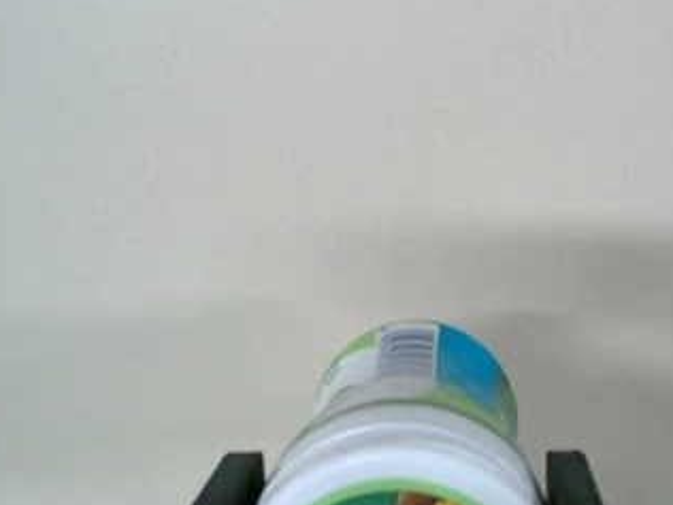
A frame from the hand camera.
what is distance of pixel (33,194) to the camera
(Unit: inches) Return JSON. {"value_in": 11.7}
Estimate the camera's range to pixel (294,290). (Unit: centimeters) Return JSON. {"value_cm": 28.9}
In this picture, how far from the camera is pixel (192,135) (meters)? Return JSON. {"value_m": 0.284}
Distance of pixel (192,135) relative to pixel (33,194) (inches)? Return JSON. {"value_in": 2.4}
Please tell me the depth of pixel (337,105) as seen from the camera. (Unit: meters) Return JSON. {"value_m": 0.273}
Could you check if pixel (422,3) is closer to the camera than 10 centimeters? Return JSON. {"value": false}
